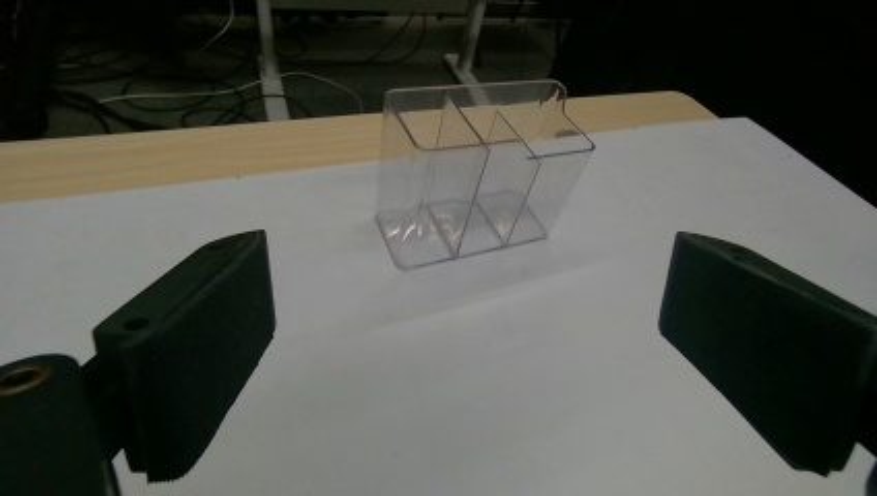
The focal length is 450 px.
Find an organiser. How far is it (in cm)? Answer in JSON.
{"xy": [476, 176], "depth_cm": 26.1}
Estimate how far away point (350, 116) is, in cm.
45.4
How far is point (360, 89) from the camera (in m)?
1.661
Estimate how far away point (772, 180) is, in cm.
46.5
